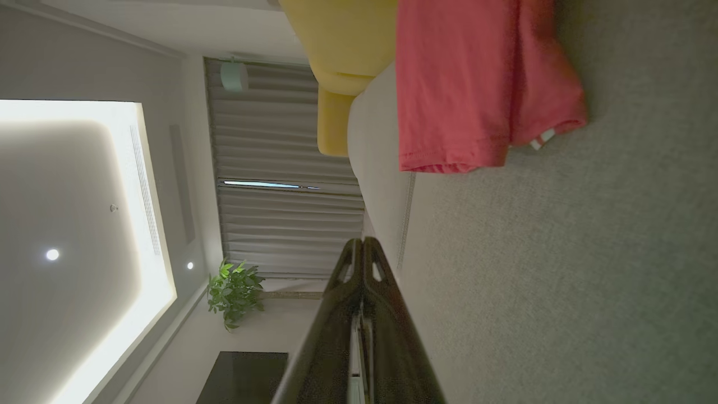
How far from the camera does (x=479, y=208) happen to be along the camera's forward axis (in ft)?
0.686

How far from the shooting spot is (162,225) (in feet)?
9.817

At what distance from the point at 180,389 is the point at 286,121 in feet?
10.091

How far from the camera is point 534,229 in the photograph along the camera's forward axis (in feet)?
0.510

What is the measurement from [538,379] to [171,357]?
3.632m

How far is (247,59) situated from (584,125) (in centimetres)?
370.4

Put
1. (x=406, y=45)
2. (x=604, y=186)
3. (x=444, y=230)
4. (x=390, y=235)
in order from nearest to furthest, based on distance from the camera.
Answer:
(x=604, y=186) → (x=406, y=45) → (x=444, y=230) → (x=390, y=235)

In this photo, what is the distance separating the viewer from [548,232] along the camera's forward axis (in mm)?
146

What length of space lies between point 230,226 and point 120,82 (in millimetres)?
2094

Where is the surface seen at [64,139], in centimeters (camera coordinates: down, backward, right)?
(-62.1, -191.5, -215.2)

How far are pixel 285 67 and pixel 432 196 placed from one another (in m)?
3.572

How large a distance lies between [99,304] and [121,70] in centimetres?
200.4

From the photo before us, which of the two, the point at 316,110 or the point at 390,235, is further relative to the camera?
the point at 316,110

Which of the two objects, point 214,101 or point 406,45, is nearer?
point 406,45

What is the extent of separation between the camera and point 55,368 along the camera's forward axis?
5.544 ft

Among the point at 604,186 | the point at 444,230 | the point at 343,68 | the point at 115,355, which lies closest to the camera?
the point at 604,186

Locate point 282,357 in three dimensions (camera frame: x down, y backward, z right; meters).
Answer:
(1.367, -2.816, -0.783)

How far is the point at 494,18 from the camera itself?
0.143 m

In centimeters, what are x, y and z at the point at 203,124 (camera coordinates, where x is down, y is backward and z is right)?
(-122.7, -335.2, -191.2)

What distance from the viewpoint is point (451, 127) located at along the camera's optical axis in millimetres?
202

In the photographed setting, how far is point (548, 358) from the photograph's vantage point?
0.467ft

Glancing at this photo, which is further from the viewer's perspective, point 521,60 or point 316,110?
point 316,110

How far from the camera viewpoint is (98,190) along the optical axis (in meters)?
2.247
